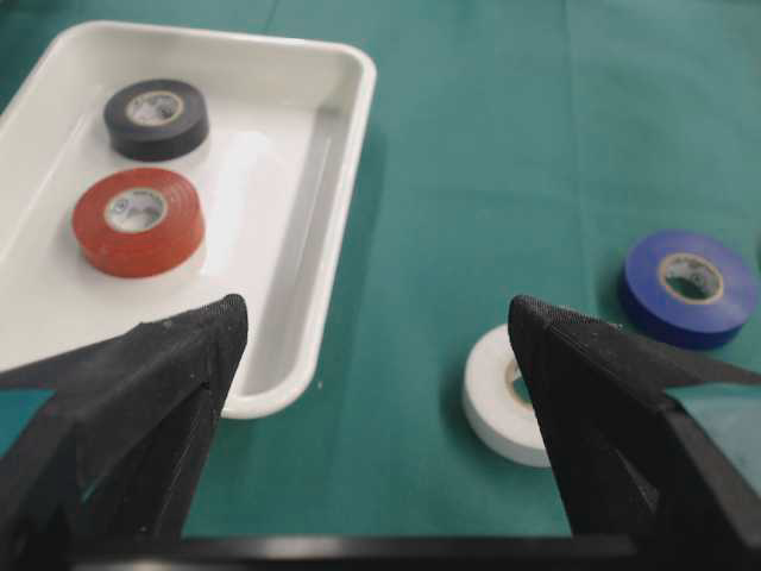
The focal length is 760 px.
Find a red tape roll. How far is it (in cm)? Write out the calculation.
Location: (138, 219)
Edges: (78, 237), (200, 207)
Size in the image = √((200 − 78)² + (237 − 207)²) = 126 px
Actual size ≈ 7.0 cm
Distance = focal length × actual size / size in the image = 760 × 7.0 / 126 = 42.2 cm
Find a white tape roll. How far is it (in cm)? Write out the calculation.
Location: (501, 416)
Edges: (476, 342), (516, 462)
Size in the image = √((516 − 476)² + (462 − 342)²) = 126 px
Actual size ≈ 6.3 cm
Distance = focal length × actual size / size in the image = 760 × 6.3 / 126 = 38.0 cm
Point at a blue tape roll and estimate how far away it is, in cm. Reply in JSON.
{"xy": [687, 290], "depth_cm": 43.5}
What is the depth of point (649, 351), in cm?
11.8
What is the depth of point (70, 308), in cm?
41.9
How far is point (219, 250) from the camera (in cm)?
44.9
